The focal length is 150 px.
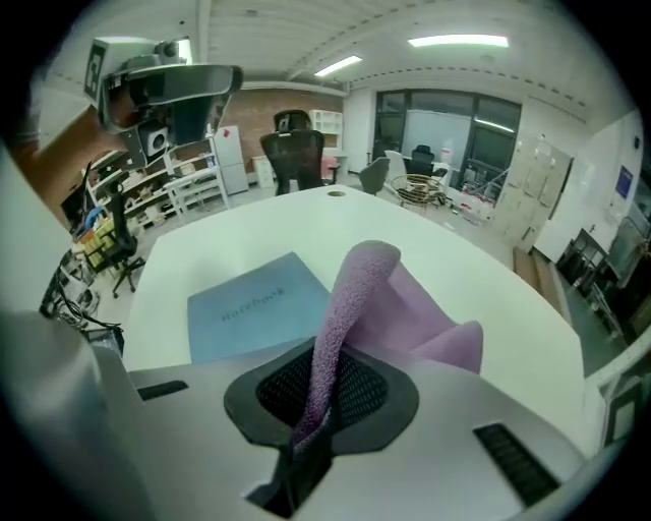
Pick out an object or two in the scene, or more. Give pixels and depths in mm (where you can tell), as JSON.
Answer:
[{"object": "notebook", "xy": [260, 304], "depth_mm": 147}, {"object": "cloth", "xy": [388, 304]}]

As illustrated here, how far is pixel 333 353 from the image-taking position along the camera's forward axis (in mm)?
88

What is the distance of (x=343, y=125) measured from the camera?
12.330 ft

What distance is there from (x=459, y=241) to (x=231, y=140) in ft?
13.035

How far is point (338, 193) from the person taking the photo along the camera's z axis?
445mm

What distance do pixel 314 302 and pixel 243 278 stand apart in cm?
9.5

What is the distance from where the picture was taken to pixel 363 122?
326.7 cm

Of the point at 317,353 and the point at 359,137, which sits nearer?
the point at 317,353

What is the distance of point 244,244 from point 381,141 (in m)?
4.828

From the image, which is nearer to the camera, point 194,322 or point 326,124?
point 194,322

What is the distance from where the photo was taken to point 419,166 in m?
2.744

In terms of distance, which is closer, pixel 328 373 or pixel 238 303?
pixel 328 373

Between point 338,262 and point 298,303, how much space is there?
91 millimetres

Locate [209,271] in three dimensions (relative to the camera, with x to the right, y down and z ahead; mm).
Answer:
(-179, 13, 200)

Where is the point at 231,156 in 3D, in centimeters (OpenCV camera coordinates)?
(-202.5, -226.6, 255.6)

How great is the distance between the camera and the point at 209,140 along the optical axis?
7.327ft

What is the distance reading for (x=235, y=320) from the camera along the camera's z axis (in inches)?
5.23

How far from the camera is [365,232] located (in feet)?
0.911
